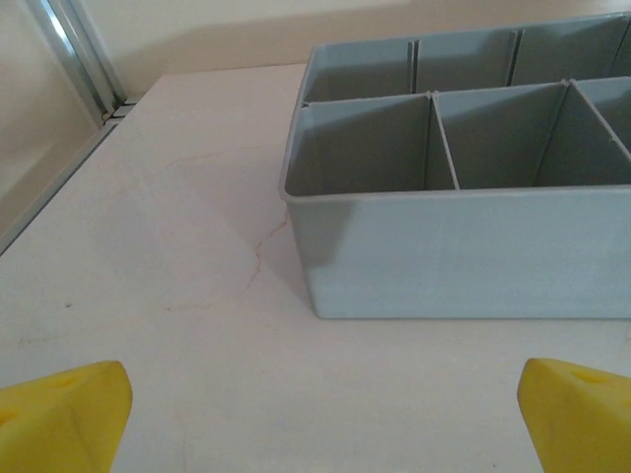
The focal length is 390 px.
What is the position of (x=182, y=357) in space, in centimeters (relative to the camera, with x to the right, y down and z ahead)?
(-6.6, 6.0, 19.1)

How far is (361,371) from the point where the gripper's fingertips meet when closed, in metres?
0.087

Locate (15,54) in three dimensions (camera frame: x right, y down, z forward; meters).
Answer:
(-0.290, -0.175, 0.371)

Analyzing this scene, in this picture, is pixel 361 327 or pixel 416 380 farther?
pixel 361 327

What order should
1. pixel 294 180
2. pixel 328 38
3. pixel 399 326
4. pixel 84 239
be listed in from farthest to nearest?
1. pixel 328 38
2. pixel 84 239
3. pixel 399 326
4. pixel 294 180

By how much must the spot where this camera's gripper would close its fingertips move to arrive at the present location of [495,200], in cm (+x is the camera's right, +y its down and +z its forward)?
(5.9, -4.7, 3.7)

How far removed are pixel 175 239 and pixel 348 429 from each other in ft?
0.527

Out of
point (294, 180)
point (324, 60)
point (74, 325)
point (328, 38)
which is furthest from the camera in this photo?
point (328, 38)

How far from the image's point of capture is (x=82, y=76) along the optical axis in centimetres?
44.4

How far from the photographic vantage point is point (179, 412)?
17.1 centimetres

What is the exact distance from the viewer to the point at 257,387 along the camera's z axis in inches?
6.90

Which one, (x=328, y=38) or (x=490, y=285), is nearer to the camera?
(x=490, y=285)

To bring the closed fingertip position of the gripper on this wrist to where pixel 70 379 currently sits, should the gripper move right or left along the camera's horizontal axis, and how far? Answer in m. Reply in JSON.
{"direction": "left", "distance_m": 0.053}

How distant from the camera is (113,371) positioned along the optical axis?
89mm

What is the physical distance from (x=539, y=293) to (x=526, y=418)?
0.089 m

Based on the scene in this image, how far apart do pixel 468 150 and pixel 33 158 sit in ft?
1.347

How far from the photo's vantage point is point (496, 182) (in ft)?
0.732

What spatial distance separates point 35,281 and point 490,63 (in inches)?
12.13

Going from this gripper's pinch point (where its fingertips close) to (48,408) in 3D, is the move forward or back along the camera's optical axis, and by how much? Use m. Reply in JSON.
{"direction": "back", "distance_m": 0.024}

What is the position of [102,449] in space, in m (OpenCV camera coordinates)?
(-0.047, 0.047, 0.084)

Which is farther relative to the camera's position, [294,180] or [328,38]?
[328,38]

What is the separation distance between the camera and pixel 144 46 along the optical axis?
45.0 centimetres

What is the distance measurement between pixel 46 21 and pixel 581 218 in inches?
19.99

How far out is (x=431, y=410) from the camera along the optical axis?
159mm

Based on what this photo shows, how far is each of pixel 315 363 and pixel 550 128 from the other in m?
0.166

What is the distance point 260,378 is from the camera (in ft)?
0.584

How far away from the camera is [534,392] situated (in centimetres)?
8.7
